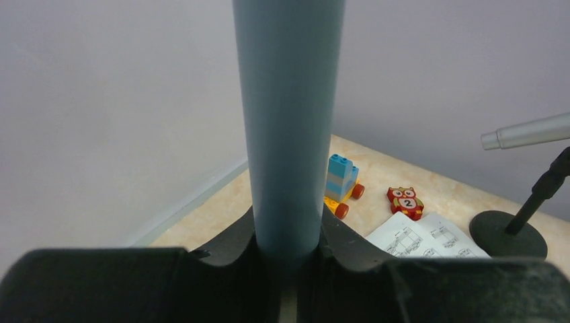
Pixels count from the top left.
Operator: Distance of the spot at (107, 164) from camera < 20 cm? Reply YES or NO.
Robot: NO
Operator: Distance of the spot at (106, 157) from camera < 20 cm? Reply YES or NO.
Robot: NO
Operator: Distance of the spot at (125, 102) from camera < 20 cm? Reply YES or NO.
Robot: NO
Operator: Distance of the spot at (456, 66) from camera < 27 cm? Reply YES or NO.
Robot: NO
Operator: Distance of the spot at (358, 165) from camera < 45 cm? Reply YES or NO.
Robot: NO
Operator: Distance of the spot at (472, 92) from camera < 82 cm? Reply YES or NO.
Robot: YES
